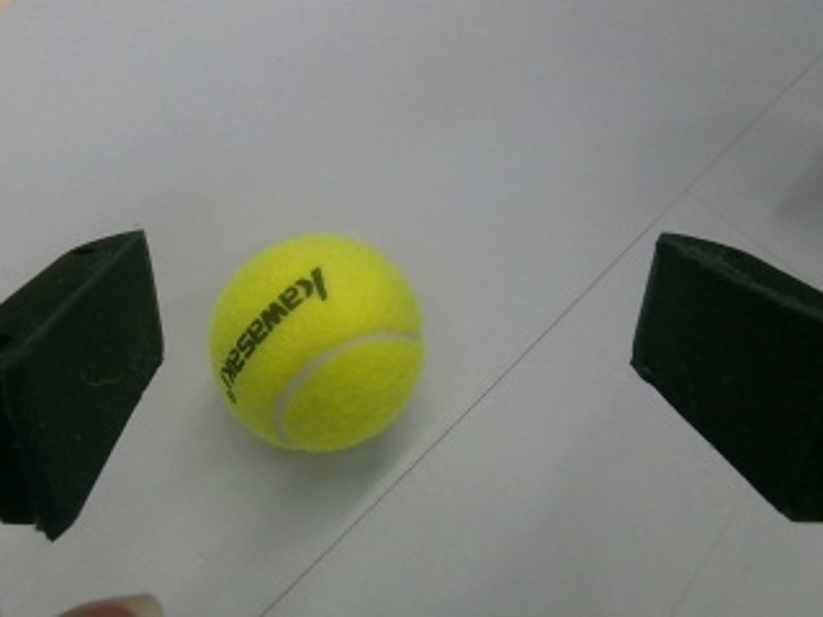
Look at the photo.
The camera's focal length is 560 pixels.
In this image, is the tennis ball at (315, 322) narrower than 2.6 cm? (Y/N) N
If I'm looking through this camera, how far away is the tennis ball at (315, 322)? 0.145 m
